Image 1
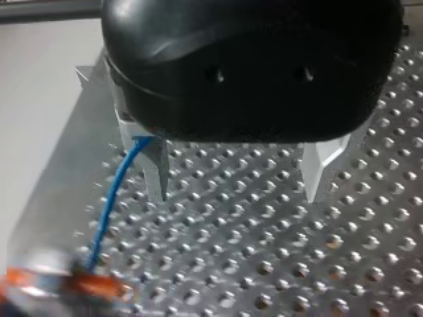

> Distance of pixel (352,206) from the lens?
The camera is 252 millimeters from pixel (352,206).
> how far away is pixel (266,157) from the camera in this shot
That's 288 millimeters.
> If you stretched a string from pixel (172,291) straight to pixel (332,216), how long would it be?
Straight line: 109 millimeters.
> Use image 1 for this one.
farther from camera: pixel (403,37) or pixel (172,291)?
Pixel (403,37), it's more distant.
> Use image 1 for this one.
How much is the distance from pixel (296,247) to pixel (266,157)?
Roughly 74 millimeters in a straight line.
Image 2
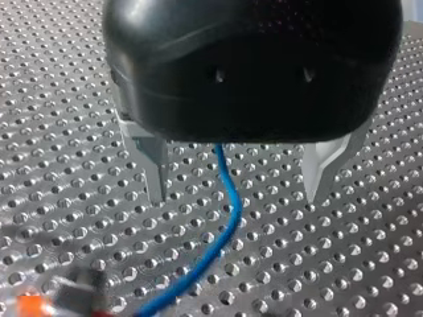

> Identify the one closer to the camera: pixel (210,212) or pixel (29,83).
Pixel (210,212) is the nearer one.
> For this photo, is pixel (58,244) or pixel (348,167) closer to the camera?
Pixel (58,244), by the look of it.
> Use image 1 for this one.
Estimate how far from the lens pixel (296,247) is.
I'd say 238 millimeters.
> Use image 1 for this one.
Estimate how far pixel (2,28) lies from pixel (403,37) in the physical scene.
Around 2005 millimeters, point to point.
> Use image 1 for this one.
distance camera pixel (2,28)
It's 1912 millimeters away.
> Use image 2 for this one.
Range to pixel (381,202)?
It's roughly 318 millimeters from the lens.
